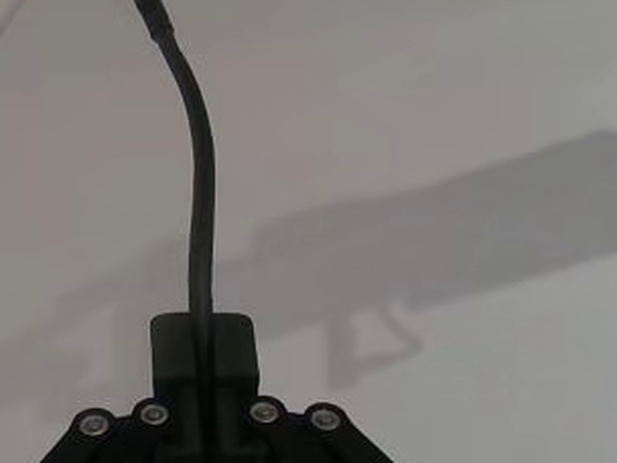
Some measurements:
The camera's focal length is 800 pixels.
farther object (point 443,403 | point 53,181) = point 53,181
nearer item, point 305,57 vs point 108,297 = point 108,297
nearer the camera, point 309,171 or point 299,350 = point 299,350
estimated depth of point 593,431 = 30.7 centimetres
3D distance between point 443,403 and point 53,181 = 29.6 centimetres
